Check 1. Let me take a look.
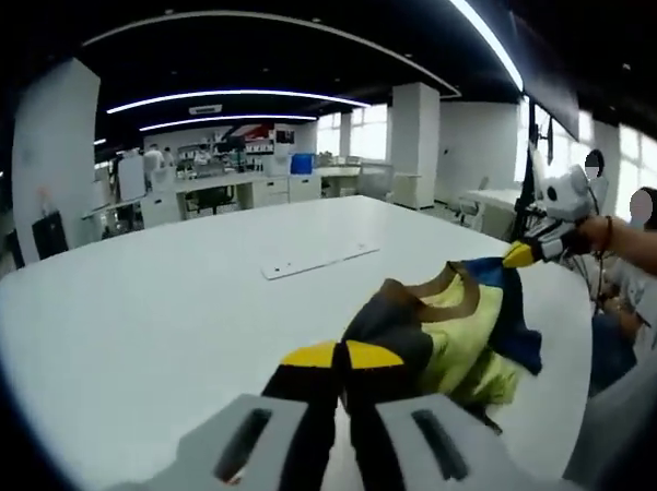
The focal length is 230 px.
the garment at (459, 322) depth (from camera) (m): 0.18
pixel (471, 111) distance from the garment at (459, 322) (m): 5.63
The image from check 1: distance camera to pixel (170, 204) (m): 1.78
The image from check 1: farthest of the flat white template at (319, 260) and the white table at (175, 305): flat white template
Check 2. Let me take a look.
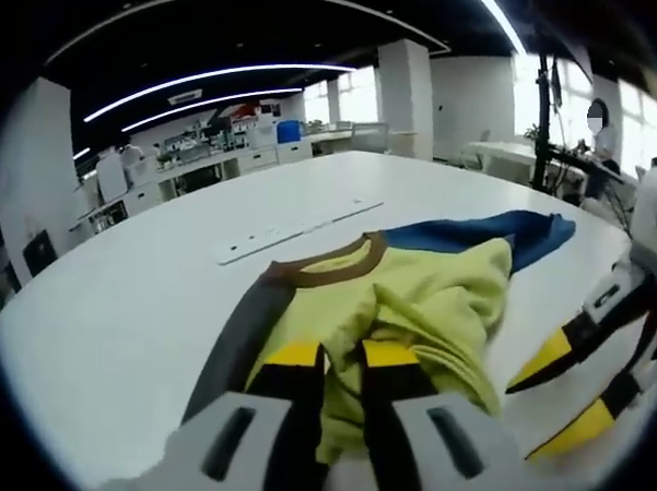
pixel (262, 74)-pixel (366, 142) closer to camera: pixel (366, 142)
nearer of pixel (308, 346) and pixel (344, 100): pixel (308, 346)
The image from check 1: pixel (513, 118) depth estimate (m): 3.03
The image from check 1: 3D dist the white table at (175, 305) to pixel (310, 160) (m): 2.55
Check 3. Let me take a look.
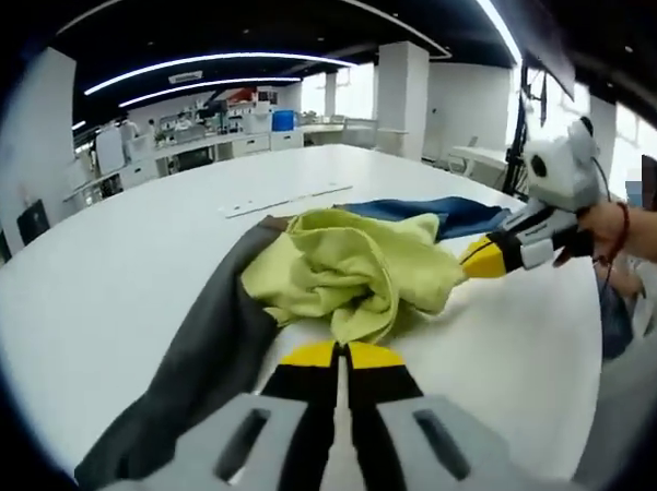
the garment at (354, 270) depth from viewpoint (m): 0.17
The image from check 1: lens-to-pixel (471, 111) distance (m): 3.77
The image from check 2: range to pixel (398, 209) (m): 0.38
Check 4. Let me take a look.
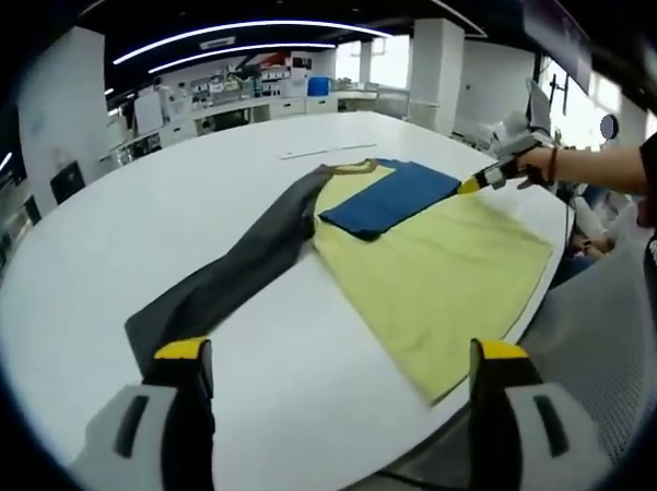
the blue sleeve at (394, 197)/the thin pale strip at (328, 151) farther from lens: thin pale strip
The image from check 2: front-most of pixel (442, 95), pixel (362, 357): pixel (362, 357)
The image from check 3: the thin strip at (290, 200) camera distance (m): 0.45
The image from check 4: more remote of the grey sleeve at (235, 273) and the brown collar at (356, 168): brown collar
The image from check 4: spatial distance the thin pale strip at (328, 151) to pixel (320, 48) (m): 7.24
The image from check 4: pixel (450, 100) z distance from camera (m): 3.49
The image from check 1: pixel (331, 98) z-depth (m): 5.03
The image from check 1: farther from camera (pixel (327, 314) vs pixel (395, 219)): pixel (395, 219)
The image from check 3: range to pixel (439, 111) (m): 4.13
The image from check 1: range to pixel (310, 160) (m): 2.64
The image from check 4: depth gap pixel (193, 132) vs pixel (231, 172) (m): 1.30
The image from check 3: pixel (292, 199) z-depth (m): 0.45
